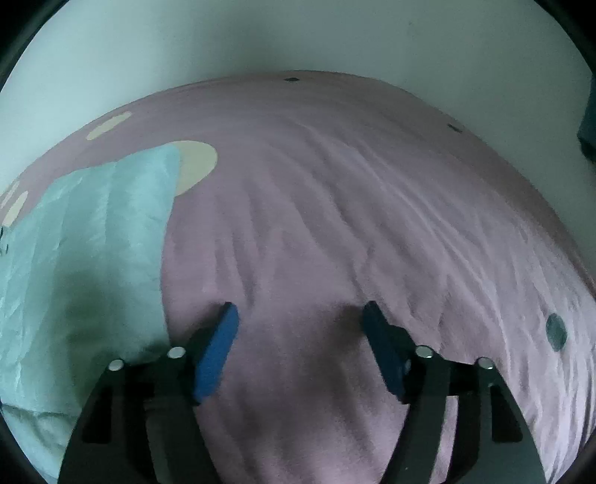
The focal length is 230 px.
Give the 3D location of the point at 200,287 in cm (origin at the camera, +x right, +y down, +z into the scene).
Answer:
(-6.5, 2.5, 13.8)

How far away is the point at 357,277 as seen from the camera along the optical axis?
15.1 centimetres

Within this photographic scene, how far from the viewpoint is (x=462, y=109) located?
395 mm

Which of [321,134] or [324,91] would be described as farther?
[324,91]

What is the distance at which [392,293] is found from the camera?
145mm

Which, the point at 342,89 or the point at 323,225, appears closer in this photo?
the point at 323,225

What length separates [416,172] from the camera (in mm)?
240

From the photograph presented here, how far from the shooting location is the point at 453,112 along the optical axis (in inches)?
16.79

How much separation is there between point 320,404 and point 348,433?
25 mm

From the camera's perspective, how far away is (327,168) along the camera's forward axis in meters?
0.226

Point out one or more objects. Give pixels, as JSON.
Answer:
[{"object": "pale wall", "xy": [298, 45]}, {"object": "jacket", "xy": [93, 242]}]

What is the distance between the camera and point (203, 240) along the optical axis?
0.528ft

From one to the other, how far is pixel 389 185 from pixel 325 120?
16.6 centimetres

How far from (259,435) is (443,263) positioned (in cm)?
17.8

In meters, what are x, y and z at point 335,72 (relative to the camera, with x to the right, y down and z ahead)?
(0.101, -0.501, 0.502)

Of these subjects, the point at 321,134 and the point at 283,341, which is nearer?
the point at 283,341

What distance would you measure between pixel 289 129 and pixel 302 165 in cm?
9.3

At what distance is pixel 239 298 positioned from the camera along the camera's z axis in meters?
0.137
